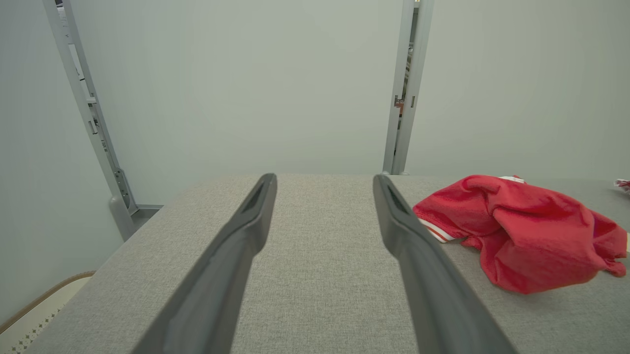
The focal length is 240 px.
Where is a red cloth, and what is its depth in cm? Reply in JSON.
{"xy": [548, 242], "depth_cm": 21.2}
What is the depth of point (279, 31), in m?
0.672
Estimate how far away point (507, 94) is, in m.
0.723
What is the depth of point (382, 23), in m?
0.657
